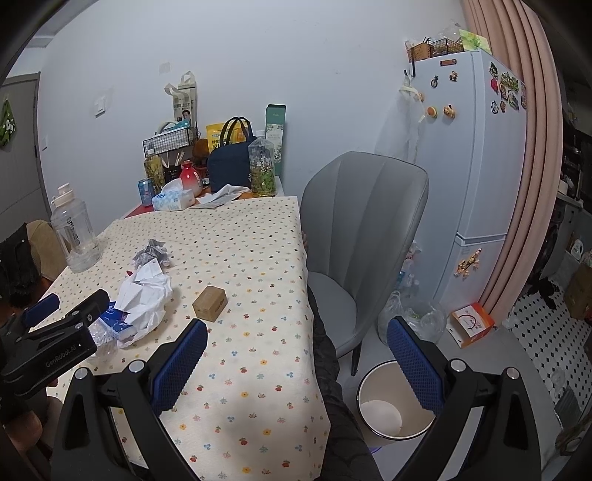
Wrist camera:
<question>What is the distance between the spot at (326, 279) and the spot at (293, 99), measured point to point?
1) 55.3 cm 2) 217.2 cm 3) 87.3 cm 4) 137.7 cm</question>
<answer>3</answer>
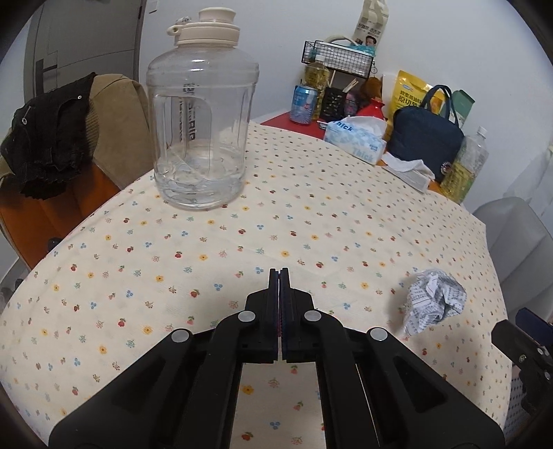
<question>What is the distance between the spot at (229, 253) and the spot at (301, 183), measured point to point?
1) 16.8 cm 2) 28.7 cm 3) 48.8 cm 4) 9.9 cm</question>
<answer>1</answer>
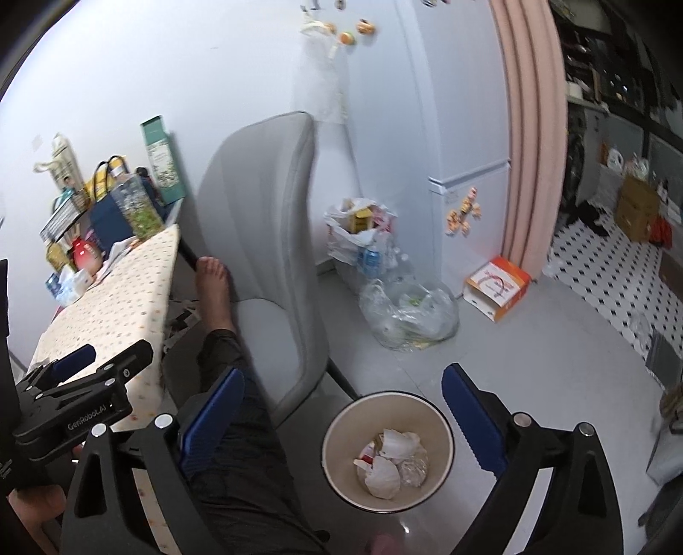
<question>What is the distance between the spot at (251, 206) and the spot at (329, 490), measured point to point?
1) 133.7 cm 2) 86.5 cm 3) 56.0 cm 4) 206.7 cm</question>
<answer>2</answer>
